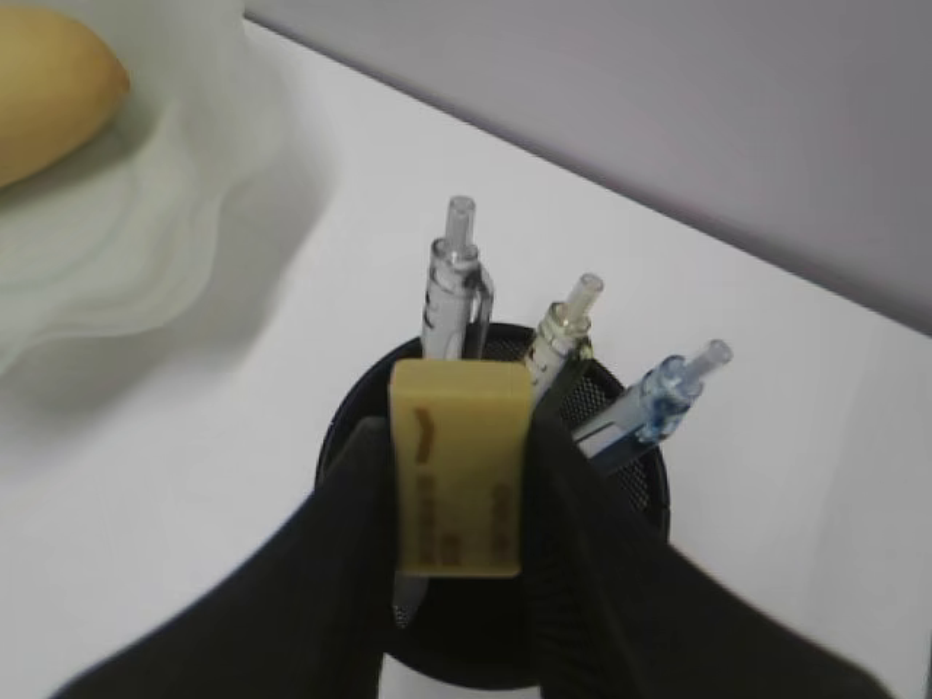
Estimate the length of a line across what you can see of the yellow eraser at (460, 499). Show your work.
True size ≈ 3.4 cm
Edges: (460, 361), (460, 575)
Size in the image = 575 - 361 = 214 px
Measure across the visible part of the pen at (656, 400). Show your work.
True size ≈ 1.2 cm
Edges: (641, 381), (676, 425)
Size in the image = sqrt((676 - 641)^2 + (425 - 381)^2) = 56 px
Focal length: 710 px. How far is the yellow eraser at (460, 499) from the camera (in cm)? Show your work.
Distance from the camera = focal length * true size / size in the image = 710 * 3.4 / 214 = 11.3 cm
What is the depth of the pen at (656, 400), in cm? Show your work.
Distance from the camera = focal length * true size / size in the image = 710 * 1.2 / 56 = 15.2 cm
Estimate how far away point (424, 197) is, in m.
0.296
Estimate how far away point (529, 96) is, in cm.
28.3
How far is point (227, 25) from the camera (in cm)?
26.4
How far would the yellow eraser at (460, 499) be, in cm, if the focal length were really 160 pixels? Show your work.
Distance from the camera = focal length * true size / size in the image = 160 * 3.4 / 214 = 2.5 cm
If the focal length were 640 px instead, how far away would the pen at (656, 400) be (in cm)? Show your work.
Distance from the camera = focal length * true size / size in the image = 640 * 1.2 / 56 = 13.7 cm
